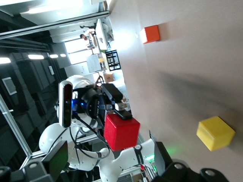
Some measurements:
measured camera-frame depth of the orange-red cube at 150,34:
50 cm
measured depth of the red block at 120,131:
22 cm
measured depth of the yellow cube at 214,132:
31 cm
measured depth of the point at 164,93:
60 cm
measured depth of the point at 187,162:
57 cm
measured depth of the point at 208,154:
42 cm
